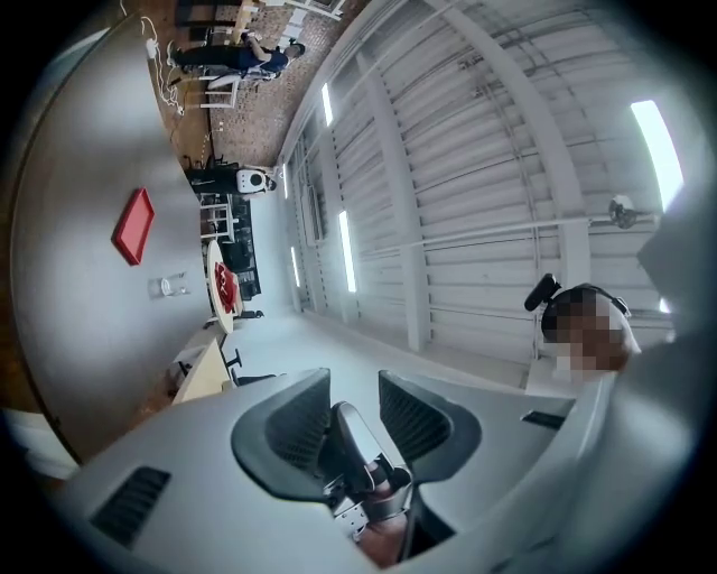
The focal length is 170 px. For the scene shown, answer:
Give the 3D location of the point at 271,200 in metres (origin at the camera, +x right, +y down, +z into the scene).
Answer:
(-2.951, -2.971, 5.325)

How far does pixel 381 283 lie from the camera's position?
3.103 metres

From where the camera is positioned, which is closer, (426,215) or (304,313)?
(426,215)

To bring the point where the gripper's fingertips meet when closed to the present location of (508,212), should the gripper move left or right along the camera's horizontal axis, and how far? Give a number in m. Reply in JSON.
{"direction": "right", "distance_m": 1.538}

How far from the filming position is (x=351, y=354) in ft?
8.775

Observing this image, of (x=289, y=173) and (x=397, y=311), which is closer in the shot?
(x=397, y=311)

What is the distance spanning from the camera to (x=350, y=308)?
377.0 cm

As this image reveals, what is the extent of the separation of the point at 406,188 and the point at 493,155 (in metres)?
1.129

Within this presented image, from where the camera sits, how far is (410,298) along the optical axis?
85.68 inches

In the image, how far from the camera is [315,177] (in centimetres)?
446.4

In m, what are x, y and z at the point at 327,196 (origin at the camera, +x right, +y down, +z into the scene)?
(-0.609, -1.939, 3.517)

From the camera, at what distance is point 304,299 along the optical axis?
5.717 meters

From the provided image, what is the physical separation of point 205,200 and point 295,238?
315.8 centimetres

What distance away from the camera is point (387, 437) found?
1.125m

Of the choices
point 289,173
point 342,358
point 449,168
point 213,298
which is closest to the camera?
point 213,298

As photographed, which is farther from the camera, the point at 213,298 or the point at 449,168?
the point at 449,168

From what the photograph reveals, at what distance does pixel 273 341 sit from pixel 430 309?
339.5 cm

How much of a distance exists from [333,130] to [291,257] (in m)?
3.899

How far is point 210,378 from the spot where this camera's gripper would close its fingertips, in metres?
1.030

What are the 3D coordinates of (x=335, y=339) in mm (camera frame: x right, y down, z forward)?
(-405, 1139, 3401)

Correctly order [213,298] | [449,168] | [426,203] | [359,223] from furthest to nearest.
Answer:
[359,223] > [426,203] > [449,168] > [213,298]

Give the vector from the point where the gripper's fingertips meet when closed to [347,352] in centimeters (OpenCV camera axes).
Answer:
(-13.2, 111.7, 266.8)

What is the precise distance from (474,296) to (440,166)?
166.1 cm

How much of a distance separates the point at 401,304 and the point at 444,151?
90.56 inches

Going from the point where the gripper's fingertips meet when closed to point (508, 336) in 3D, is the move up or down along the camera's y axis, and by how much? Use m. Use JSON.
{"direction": "down", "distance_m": 0.537}

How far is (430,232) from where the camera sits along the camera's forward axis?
6.893 feet

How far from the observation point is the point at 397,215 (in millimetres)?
2127
